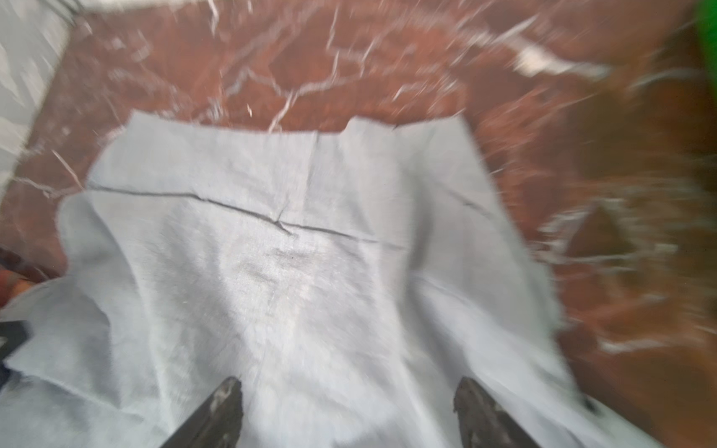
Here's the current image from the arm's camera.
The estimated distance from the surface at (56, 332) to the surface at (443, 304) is 37.0 cm.
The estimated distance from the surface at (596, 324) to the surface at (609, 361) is 2.2 cm.
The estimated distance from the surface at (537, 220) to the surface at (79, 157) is 54.9 cm.
